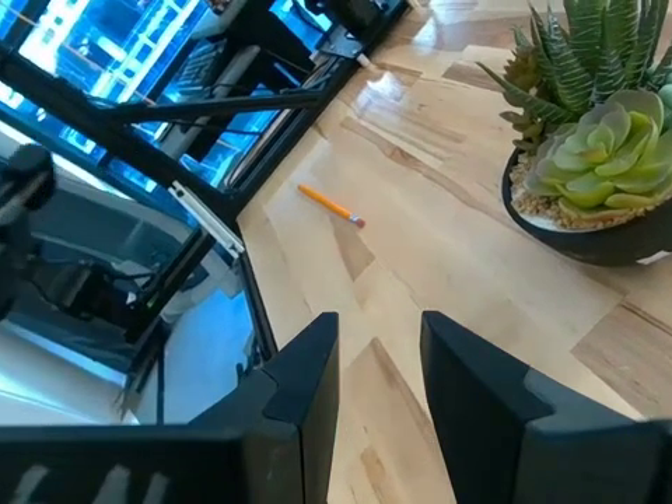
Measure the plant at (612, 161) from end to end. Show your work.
Actual span ≈ 5.9 cm
Edges: (570, 215), (660, 102)
Span in pixels = sqrt((660 - 570)^2 + (215 - 102)^2) = 144 px
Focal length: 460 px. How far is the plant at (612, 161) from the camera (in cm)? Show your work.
Depth = focal length * actual span / span in pixels = 460 * 5.9 / 144 = 18.8 cm
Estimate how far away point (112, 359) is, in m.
3.16
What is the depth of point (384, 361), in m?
0.34
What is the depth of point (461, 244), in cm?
34.1
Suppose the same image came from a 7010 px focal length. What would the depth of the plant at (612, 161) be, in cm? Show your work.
Depth = focal length * actual span / span in pixels = 7010 * 5.9 / 144 = 287.2 cm
